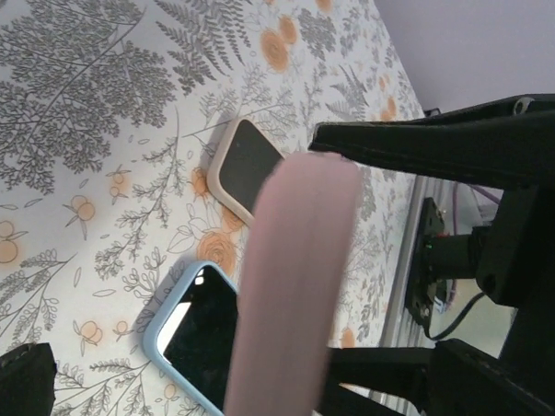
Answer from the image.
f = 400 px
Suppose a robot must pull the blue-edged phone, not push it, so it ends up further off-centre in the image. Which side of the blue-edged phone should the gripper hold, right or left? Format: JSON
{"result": "left"}
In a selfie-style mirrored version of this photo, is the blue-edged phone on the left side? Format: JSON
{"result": "no"}
